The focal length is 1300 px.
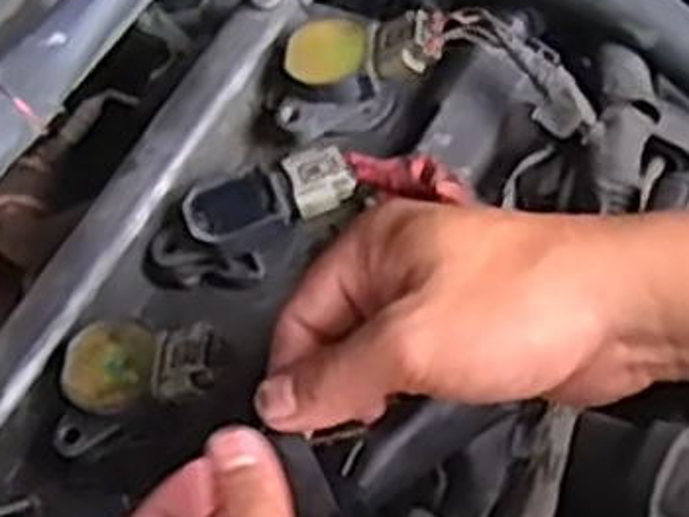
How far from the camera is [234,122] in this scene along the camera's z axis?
22.70 inches

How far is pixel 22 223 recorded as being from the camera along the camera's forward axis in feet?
2.46

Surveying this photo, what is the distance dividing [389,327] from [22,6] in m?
0.14

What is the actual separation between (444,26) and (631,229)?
0.20m

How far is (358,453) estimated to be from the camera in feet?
1.44

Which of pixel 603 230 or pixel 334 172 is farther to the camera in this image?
pixel 334 172

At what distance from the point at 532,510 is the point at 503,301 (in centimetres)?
15.2

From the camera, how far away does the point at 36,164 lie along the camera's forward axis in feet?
2.73

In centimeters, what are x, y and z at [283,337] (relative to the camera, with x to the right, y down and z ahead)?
(-2.0, 2.5, 42.4)

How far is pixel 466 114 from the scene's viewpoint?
56.7cm

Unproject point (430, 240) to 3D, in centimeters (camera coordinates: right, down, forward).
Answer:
(2.6, -0.5, 39.1)

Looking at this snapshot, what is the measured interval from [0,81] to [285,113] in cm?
24.3

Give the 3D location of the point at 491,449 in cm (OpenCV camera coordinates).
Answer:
(5.1, 6.6, 46.3)

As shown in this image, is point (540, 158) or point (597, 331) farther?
point (540, 158)

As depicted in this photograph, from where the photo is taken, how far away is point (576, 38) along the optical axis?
0.58 metres

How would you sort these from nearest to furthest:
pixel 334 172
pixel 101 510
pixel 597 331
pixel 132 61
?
pixel 597 331, pixel 101 510, pixel 334 172, pixel 132 61

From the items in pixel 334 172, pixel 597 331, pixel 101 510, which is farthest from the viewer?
pixel 334 172

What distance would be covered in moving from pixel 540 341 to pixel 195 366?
0.518 feet

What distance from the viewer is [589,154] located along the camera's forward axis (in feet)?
1.75

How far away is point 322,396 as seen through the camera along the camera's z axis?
0.40m

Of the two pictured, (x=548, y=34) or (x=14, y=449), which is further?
(x=548, y=34)

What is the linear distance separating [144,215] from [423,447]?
6.96 inches

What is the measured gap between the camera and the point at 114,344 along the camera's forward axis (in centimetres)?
50.9
